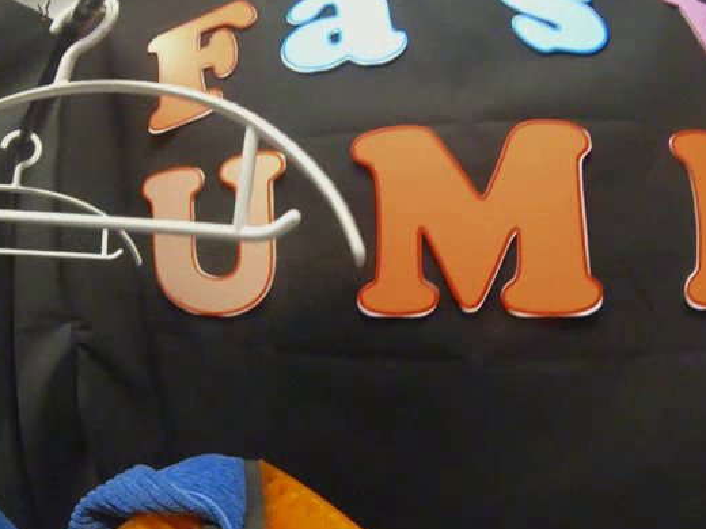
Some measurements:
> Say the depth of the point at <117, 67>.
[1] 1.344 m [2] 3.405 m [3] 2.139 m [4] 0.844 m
[4]
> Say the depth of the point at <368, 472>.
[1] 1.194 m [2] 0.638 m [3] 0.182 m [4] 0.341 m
[2]
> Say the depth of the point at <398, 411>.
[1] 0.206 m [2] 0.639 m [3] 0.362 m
[2]
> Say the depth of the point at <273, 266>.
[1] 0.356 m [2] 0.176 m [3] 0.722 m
[3]
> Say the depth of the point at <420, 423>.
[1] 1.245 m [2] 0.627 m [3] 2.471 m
[2]
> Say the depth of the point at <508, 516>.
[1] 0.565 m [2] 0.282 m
[1]
